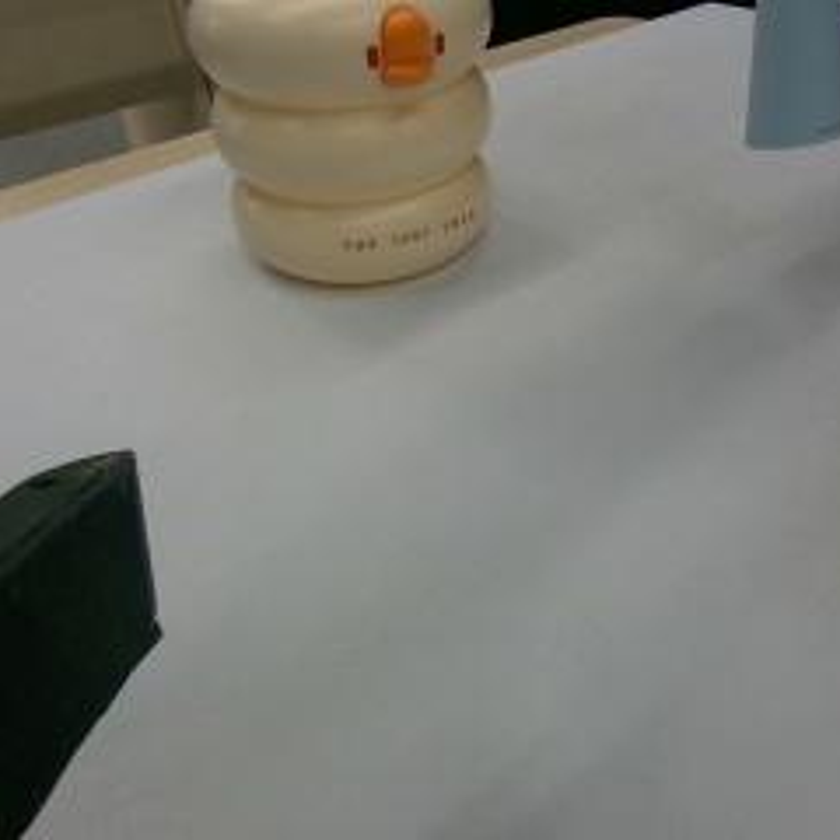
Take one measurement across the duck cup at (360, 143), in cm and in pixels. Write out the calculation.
True size ~ 9.5 cm
Opposite edges: (215, 143), (484, 143)
Apparent size = 484 - 215 = 269 px
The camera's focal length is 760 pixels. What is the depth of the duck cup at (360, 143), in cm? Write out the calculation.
Distance from the camera = focal length * true size / apparent size = 760 * 9.5 / 269 = 26.8 cm
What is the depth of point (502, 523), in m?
0.20
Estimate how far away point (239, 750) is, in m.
0.15
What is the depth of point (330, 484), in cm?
20.9
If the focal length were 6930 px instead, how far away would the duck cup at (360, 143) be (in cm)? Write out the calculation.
Distance from the camera = focal length * true size / apparent size = 6930 * 9.5 / 269 = 244.7 cm
